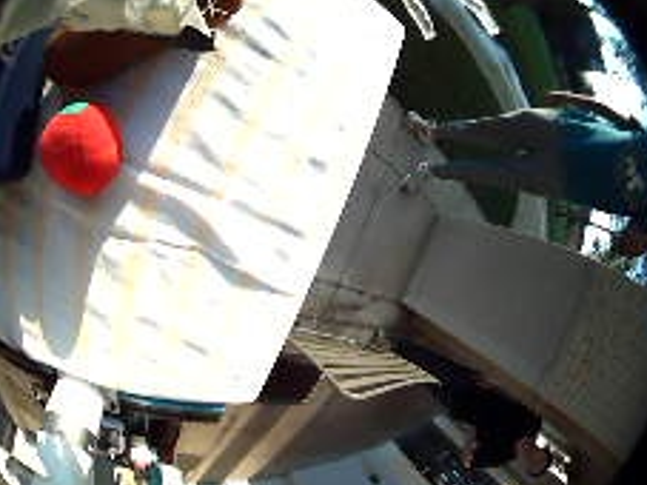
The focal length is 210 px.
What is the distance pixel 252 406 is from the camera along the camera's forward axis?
127.4 cm

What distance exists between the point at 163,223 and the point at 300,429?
2.311 meters

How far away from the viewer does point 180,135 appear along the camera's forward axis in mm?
166

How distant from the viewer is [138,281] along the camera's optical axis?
6.86 inches

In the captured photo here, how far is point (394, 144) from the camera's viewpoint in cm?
124.8

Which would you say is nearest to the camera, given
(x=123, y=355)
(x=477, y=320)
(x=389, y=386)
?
(x=123, y=355)

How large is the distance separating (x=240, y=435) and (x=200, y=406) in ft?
5.505

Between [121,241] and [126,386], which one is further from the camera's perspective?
[126,386]

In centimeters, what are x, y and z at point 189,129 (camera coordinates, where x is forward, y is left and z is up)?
(16.9, 12.8, 11.3)

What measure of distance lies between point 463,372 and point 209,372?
5.448 feet

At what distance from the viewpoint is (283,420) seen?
1.473 meters

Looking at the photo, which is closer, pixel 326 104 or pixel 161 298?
pixel 161 298

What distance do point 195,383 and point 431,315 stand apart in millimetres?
1551

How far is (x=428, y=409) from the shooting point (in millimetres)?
2354

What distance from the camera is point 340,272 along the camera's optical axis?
4.187ft

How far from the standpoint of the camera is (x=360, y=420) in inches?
80.70

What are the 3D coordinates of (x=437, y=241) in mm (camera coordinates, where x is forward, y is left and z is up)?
(1579, -887, 10)

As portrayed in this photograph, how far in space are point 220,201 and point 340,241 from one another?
1031 mm

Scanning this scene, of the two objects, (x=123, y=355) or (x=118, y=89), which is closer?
(x=118, y=89)

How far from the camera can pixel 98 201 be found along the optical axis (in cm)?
13.5

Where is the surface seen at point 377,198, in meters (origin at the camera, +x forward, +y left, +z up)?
(1.272, -0.330, 0.262)

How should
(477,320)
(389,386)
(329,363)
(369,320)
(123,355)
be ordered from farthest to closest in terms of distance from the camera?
(369,320)
(477,320)
(329,363)
(389,386)
(123,355)

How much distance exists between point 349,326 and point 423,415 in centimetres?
228.6
